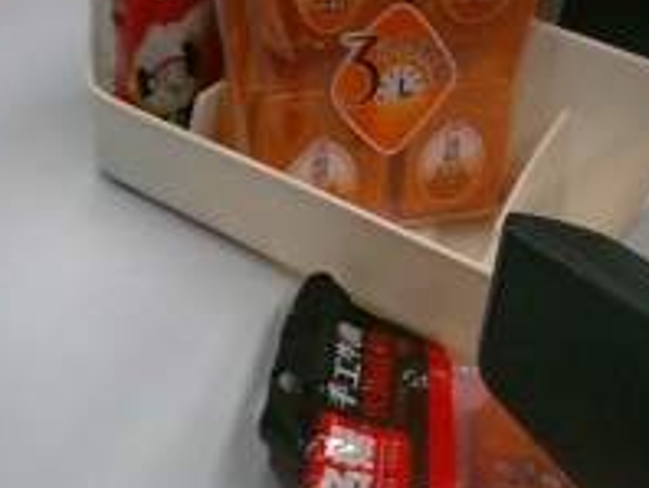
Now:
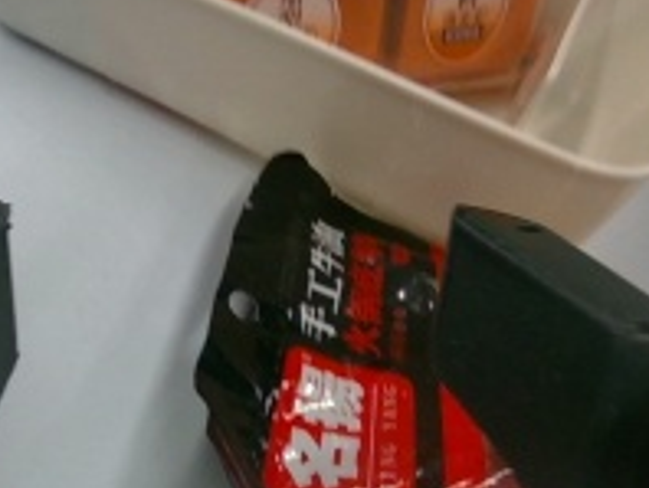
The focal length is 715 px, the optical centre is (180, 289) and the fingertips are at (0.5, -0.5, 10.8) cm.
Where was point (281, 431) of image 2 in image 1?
[317, 468]
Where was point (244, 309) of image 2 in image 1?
[290, 385]
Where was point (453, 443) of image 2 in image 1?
[437, 477]
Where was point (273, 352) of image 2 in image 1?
[310, 415]
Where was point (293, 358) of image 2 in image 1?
[324, 420]
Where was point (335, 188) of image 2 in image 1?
[355, 298]
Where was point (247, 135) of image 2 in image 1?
[291, 260]
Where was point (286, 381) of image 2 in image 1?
[320, 435]
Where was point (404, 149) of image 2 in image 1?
[402, 270]
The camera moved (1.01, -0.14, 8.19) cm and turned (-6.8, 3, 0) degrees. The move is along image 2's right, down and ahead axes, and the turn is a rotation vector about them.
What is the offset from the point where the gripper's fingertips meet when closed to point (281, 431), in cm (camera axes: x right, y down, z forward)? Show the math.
Match in image 1: (317, 468)
Lens distortion: small
Corrected for the turn = (317, 468) rotated by (6.8, -3, 0) degrees = (276, 379)
Parallax in y = 379 - 431 = -52 px
Pixels from centre = 379 - 289 = 90 px
Depth = (focal length * move down - pixels from centre * move ahead) / parallax = (715 * (-0.14) - 90 * 8.19) / (-52) = (-100.1 - 737.1) / (-52) = -837.2 / (-52) = 16.1 cm
Right of the camera = (x - centre x) * depth / focal length = (281 - 180) * 16.1 / 715 = 2.3 cm
Down from the camera = (y - centre y) * depth / focal length = (431 - 289) * 16.1 / 715 = 3.2 cm
From the fingertips = (right, down, depth) - fingertips = (2.3, 3.2, 16.1) - (0.5, -0.5, 10.8) = (1.8, 3.7, 5.3) cm
Between the fingers? no
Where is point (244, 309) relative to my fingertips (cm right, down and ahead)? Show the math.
Match in image 1: (290, 385)
Lens distortion: small
Corrected for the turn = (290, 385) rotated by (6.8, -3, 0) degrees = (251, 299)
Parallax in y = 299 - 309 = -10 px
Pixels from centre = 299 - 289 = 10 px
Depth = (focal length * move down - pixels from centre * move ahead) / parallax = (715 * (-0.14) - 10 * 8.19) / (-10) = (-100.1 - 81.9) / (-10) = -182 / (-10) = 18.2 cm
Right of the camera = (x - centre x) * depth / focal length = (244 - 180) * 18.2 / 715 = 1.6 cm
Down from the camera = (y - centre y) * depth / focal length = (309 - 289) * 18.2 / 715 = 0.5 cm
From the fingertips = (right, down, depth) - fingertips = (1.6, 0.5, 18.2) - (0.5, -0.5, 10.8) = (1.1, 1.0, 7.4) cm
Between the fingers? no
